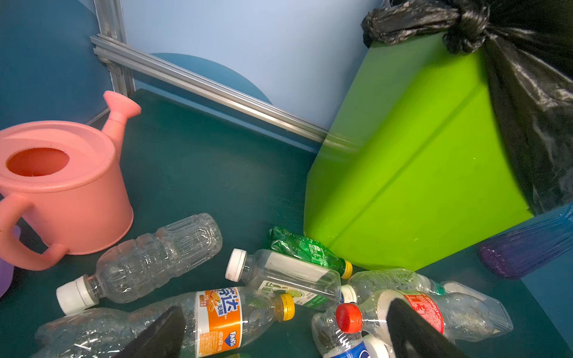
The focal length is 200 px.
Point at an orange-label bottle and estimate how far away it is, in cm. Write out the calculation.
Location: (218, 322)
Edge pixels: (195, 323), (242, 321)
Size in the image = √((242 − 195)² + (323 − 321)²) = 47 px
True size ≈ 4.7 cm
Distance from the camera = focal length × true size ÷ size in the image = 200 × 4.7 ÷ 47 = 20.0 cm
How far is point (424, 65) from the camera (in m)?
0.182
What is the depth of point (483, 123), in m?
0.184
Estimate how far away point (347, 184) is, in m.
0.278
